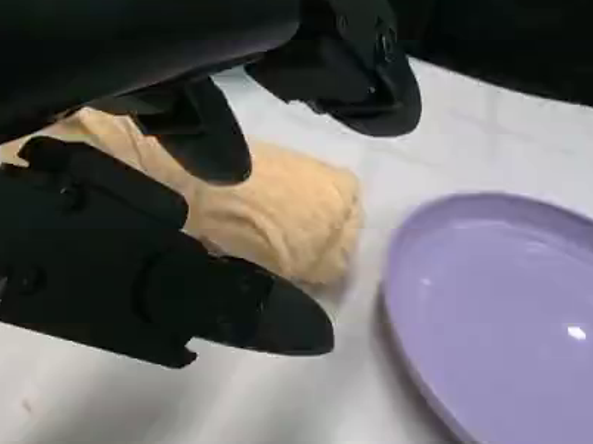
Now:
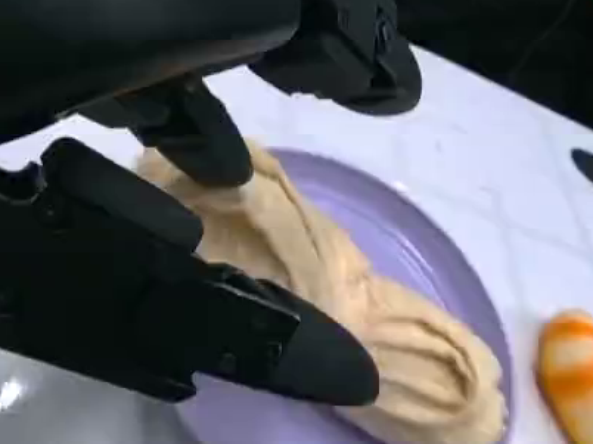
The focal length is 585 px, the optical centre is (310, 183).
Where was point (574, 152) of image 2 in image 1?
out of view
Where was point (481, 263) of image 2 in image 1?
out of view
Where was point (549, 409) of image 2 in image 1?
out of view
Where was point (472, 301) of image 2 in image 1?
out of view
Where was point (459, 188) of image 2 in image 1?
out of view
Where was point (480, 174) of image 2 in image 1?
out of view
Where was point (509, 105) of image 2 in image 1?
out of view
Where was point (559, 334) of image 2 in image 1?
out of view
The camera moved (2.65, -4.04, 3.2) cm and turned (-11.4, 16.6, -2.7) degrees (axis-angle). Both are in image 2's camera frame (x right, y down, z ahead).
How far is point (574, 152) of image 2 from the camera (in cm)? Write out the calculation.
In image 1: out of view, so can't triangulate
Depth by eye ≈ 56.2 cm
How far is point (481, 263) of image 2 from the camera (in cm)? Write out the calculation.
In image 1: out of view, so can't triangulate
Depth by eye ≈ 38.4 cm
